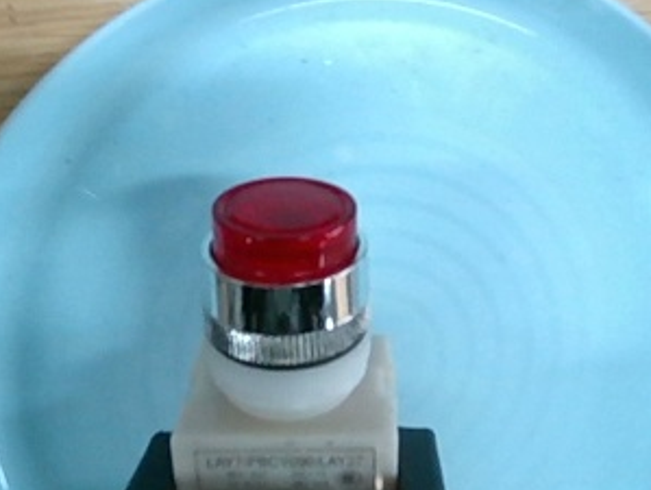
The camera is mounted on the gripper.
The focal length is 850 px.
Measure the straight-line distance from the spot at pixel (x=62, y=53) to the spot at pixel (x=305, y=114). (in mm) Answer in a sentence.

The distance is about 57 millimetres.

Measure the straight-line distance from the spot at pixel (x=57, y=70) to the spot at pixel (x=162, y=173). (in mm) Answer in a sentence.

The distance is about 32 millimetres.

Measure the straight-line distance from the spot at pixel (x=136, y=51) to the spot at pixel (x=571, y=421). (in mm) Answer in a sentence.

The distance is about 142 millimetres.

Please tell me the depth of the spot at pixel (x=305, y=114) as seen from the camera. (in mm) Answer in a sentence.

The spot at pixel (x=305, y=114) sits about 190 millimetres away.

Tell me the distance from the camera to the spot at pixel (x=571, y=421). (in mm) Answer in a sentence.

The spot at pixel (x=571, y=421) sits about 221 millimetres away.

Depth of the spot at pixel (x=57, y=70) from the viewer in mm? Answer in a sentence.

The spot at pixel (x=57, y=70) sits about 169 millimetres away.

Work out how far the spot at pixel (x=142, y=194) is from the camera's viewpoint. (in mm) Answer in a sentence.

I'd estimate 188 millimetres.

